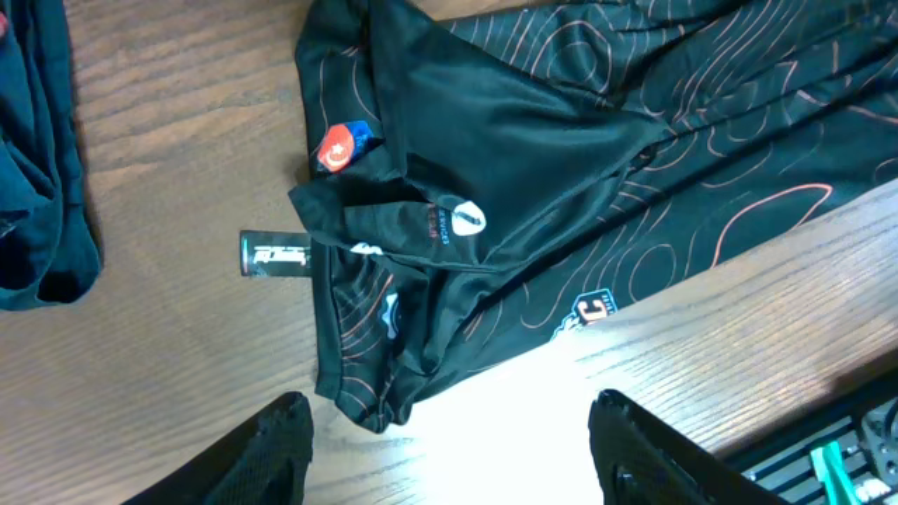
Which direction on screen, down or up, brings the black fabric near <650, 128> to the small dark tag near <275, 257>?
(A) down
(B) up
A
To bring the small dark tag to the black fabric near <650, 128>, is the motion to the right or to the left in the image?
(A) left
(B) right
B
